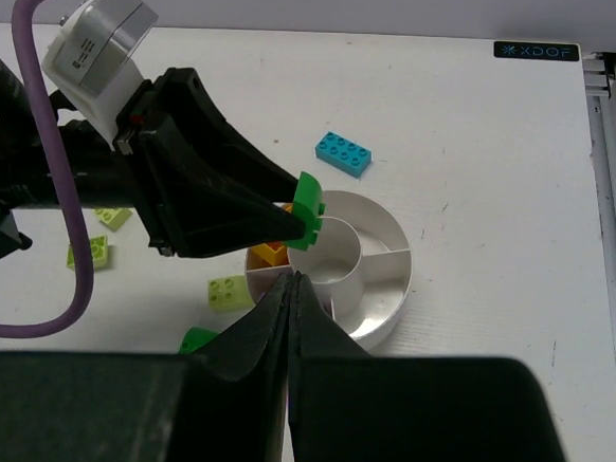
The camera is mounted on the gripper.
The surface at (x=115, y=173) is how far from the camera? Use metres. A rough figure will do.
0.25 metres
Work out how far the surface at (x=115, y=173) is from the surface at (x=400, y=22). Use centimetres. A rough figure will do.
51 centimetres
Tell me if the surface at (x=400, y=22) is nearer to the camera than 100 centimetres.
Yes
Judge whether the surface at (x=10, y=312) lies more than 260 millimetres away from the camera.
Yes
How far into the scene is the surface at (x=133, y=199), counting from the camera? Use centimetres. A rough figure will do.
25 centimetres
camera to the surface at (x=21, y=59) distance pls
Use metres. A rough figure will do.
0.18 metres
